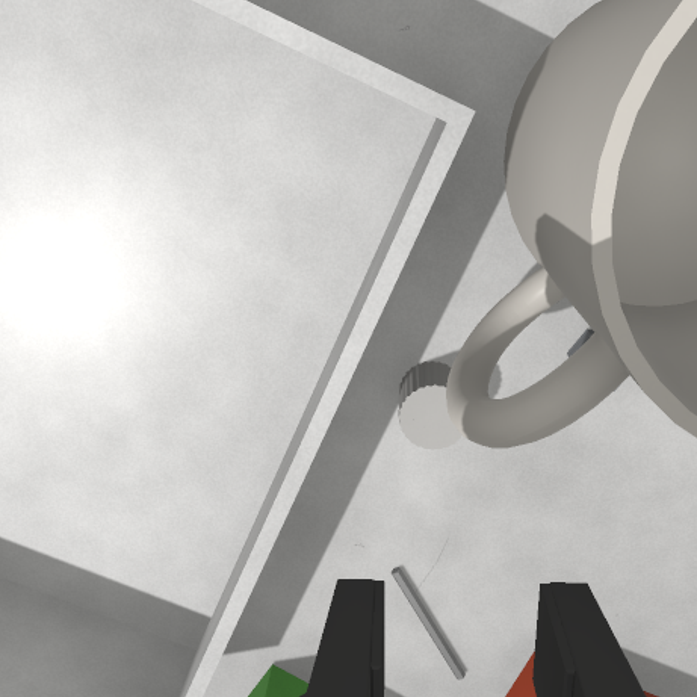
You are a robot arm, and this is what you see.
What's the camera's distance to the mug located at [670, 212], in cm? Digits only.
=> 20.7
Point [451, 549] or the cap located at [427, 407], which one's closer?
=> cap located at [427, 407]
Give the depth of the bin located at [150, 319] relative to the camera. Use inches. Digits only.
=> 9.0
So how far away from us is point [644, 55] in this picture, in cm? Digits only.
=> 10.5
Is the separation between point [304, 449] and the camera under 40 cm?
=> yes
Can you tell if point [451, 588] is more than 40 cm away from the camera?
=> no
